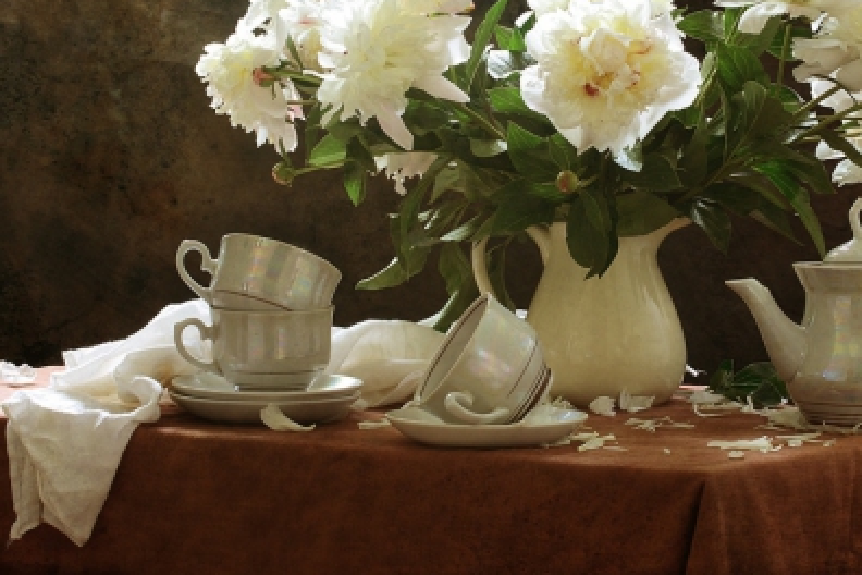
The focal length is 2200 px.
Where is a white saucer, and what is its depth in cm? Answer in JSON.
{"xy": [488, 434], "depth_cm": 149.7}
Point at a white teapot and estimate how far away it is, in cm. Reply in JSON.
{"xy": [856, 334], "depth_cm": 160.5}
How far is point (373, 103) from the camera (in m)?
1.60
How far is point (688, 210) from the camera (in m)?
1.76
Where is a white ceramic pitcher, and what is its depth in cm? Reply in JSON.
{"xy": [604, 319], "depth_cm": 173.2}
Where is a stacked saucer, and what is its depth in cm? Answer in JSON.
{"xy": [253, 401], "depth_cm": 159.5}
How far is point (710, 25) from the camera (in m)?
1.76
